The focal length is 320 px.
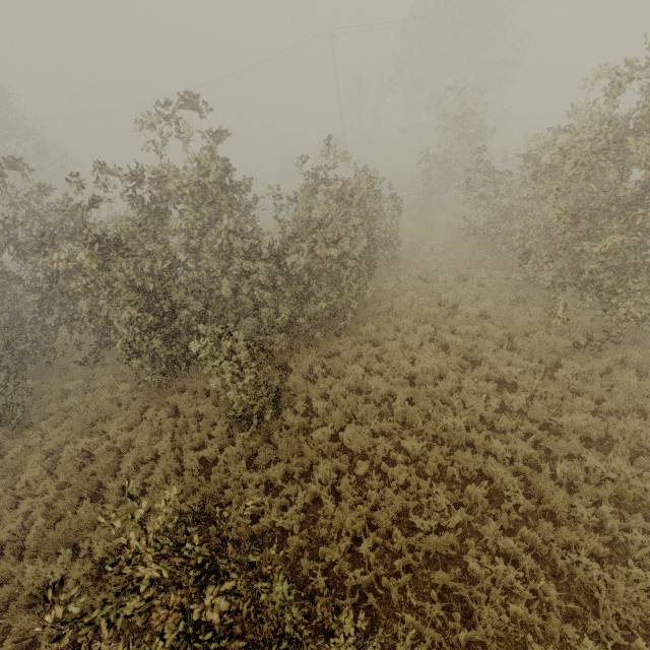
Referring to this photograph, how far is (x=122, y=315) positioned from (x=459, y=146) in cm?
2046

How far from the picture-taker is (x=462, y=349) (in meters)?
9.80

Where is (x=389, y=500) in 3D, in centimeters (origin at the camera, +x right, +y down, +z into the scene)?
(133, 361, 670)

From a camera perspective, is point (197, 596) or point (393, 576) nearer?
point (197, 596)

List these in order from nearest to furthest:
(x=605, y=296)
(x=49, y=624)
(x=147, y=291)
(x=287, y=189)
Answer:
1. (x=49, y=624)
2. (x=605, y=296)
3. (x=147, y=291)
4. (x=287, y=189)

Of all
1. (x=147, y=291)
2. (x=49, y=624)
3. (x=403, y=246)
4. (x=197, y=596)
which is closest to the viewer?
(x=49, y=624)

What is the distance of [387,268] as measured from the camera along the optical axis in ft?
50.1

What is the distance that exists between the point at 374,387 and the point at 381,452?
2125mm

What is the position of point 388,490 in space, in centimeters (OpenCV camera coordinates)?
(128, 332, 654)

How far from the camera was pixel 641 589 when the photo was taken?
16.7 ft

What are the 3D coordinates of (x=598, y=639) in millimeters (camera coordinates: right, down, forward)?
(4004, 4598, 4754)

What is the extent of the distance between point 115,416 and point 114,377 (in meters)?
2.19

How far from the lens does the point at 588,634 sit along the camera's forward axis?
481cm

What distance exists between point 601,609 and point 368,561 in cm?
347

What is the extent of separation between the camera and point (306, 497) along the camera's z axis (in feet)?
23.0

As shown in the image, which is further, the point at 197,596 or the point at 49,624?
the point at 197,596

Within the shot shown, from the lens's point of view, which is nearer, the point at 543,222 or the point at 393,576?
the point at 393,576

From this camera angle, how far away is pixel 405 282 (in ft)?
46.8

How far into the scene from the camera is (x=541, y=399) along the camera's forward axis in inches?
313

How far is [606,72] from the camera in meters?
8.03

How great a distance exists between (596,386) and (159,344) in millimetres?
11419
